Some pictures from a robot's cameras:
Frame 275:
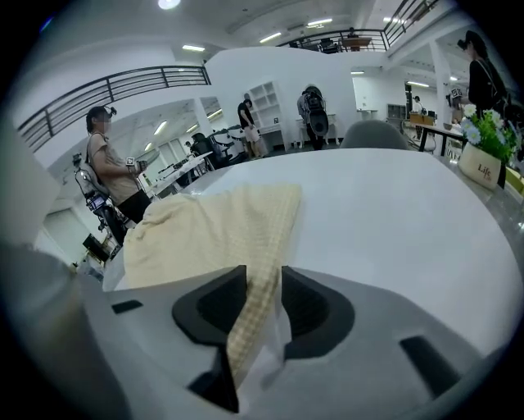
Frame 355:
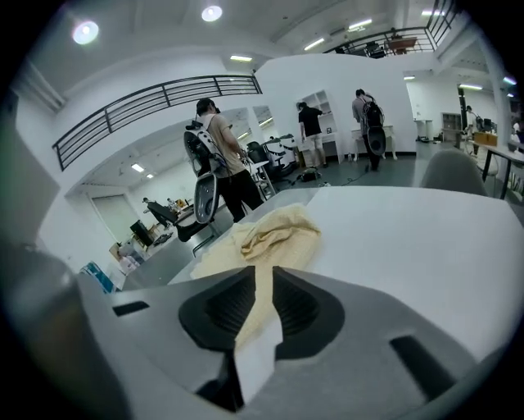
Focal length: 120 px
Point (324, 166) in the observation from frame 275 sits 0.3 m from the camera.
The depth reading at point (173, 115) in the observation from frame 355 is 2.2 m.
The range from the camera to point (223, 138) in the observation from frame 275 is 3.0 m.
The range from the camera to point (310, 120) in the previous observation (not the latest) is 1.9 m.
